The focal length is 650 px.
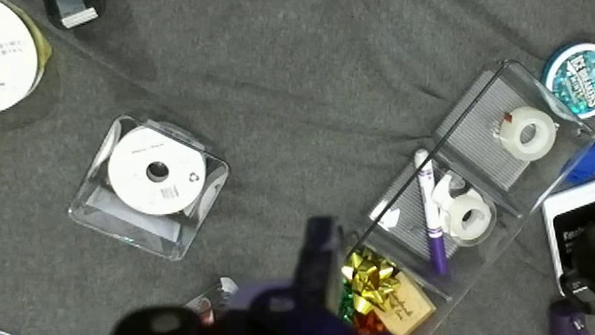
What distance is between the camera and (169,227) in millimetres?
643

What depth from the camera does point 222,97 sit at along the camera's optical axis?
62.2 centimetres

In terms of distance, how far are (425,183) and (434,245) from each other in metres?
0.069

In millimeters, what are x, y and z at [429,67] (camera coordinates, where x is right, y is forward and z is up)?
(128, 619, 97)

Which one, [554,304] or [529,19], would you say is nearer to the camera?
[529,19]

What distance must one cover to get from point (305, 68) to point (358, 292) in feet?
0.751

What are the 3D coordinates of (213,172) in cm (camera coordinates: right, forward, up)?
(-7.7, 63.5, -0.5)

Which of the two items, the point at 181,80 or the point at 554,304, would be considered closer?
the point at 181,80

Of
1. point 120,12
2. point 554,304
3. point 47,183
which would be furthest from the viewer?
point 554,304

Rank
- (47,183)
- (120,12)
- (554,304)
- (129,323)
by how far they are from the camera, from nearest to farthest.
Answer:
(129,323) < (120,12) < (47,183) < (554,304)

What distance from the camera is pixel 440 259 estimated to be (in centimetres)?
65.8

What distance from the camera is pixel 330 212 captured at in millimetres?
665

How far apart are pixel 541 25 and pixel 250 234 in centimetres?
35.5

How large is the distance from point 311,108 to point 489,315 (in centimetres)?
30.7

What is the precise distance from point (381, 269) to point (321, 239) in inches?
20.57

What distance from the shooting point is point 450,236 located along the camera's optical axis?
65.8cm

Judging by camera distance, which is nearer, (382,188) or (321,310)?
(321,310)

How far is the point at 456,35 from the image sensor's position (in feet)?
2.004

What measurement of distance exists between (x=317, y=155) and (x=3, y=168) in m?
0.282

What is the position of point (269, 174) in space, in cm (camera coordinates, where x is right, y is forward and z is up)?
(-2.6, 64.9, -0.7)

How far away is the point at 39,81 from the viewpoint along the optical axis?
61.2 centimetres

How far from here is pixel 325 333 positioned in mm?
107

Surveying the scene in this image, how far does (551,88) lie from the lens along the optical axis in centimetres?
61.6
